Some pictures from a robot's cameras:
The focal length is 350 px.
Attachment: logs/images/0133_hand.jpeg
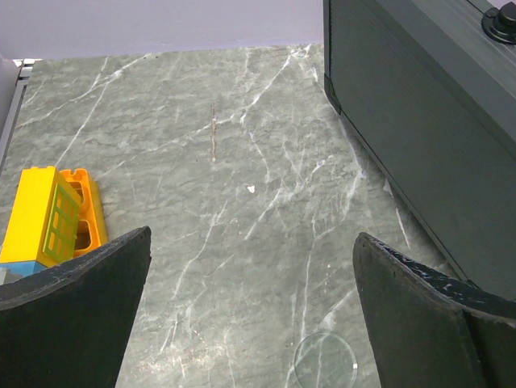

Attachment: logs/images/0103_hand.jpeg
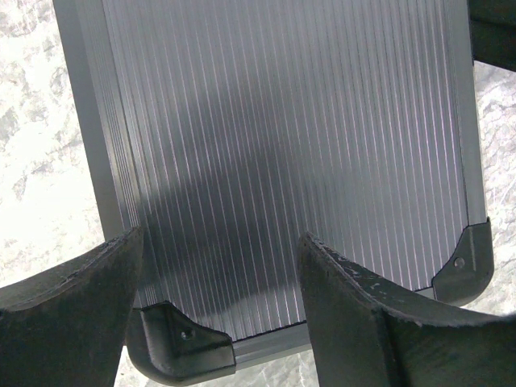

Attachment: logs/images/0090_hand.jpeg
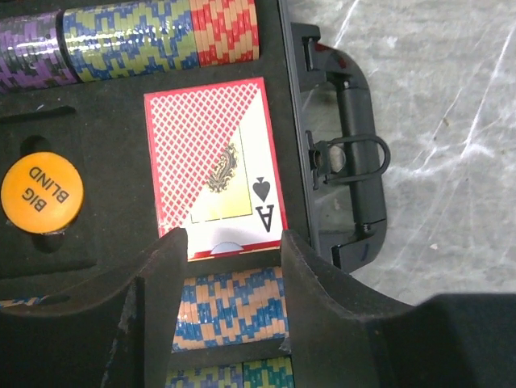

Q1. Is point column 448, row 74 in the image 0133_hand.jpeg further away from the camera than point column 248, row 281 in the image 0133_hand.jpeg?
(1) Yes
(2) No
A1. (2) No

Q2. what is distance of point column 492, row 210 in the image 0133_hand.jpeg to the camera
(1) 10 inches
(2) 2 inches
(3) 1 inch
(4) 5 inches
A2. (1) 10 inches

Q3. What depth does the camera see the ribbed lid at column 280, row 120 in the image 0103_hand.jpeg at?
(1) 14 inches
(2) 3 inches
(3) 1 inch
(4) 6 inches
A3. (4) 6 inches

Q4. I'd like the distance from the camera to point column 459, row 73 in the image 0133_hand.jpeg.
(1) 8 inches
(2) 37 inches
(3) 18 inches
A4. (1) 8 inches

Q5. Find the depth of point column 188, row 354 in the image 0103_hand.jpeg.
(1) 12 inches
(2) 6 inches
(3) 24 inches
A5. (2) 6 inches

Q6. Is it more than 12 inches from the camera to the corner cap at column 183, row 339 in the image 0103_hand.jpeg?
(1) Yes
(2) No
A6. (2) No

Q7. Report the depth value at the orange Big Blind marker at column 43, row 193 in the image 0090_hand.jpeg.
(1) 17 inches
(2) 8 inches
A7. (2) 8 inches

